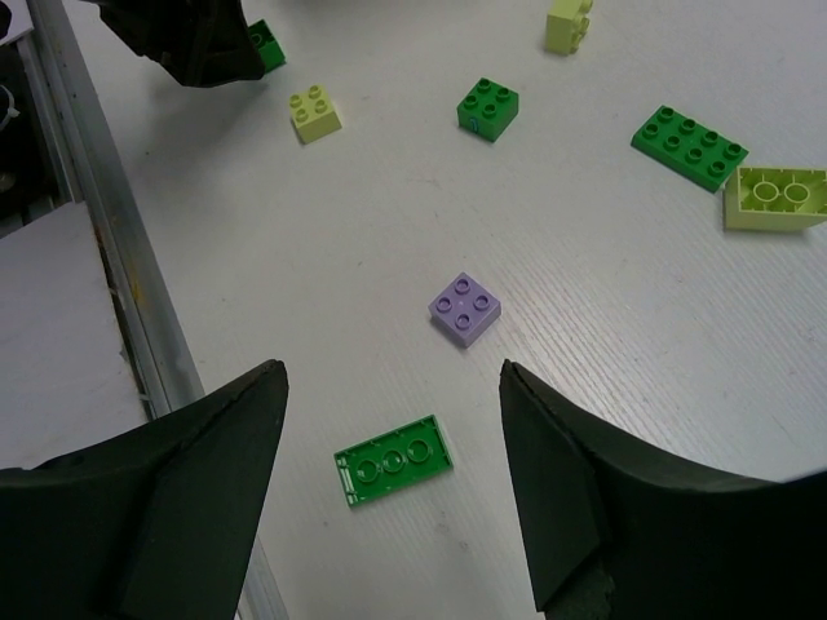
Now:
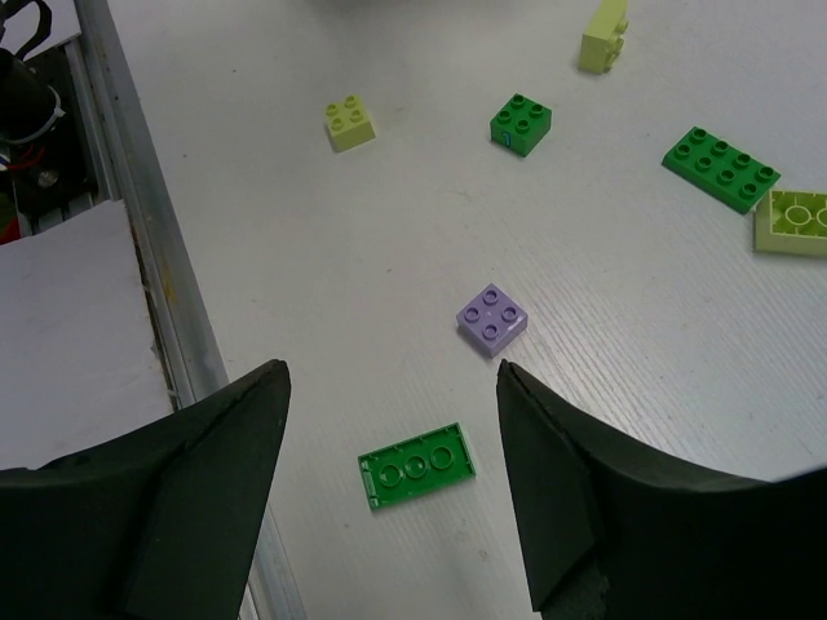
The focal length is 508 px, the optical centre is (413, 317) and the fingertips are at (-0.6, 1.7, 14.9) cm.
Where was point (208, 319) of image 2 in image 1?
[178, 320]
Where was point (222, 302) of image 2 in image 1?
[192, 303]
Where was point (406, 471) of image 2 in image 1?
[384, 466]
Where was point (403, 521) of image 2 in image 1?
[383, 516]
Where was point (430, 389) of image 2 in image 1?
[405, 382]
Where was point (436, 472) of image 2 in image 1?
[413, 465]
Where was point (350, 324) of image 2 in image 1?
[322, 320]
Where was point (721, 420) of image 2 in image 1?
[696, 400]
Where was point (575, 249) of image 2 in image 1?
[547, 234]
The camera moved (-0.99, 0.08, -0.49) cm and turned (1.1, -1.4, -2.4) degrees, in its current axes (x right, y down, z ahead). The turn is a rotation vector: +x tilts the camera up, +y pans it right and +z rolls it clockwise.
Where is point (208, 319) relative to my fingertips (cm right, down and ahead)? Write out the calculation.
Match in image 1: (178, 320)
Lens distortion: small, but there's too little parallax to triangulate reliably
Depth ≈ 37.2 cm
Right of the camera = (x - centre x) · depth / focal length = (208 - 413) · 37.2 / 508 = -15.0 cm
Down from the camera = (y - centre y) · depth / focal length = (319 - 317) · 37.2 / 508 = 0.1 cm
Offset = (right, down, depth) - fingertips = (-15.0, 0.1, 37.2) - (-0.6, 1.7, 14.9) = (-14.4, -1.6, 22.3) cm
Would the fingertips close on that exact spot? no
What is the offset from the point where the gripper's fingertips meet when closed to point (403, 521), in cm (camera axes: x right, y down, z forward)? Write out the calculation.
Match in image 1: (383, 516)
Lens distortion: small, but there's too little parallax to triangulate reliably
Depth ≈ 29.5 cm
Right of the camera = (x - centre x) · depth / focal length = (403 - 413) · 29.5 / 508 = -0.6 cm
Down from the camera = (y - centre y) · depth / focal length = (521 - 317) · 29.5 / 508 = 11.8 cm
Offset = (right, down, depth) - fingertips = (-0.6, 11.8, 29.5) - (-0.6, 1.7, 14.9) = (0.0, 10.1, 14.6) cm
Would the fingertips close on that exact spot? no
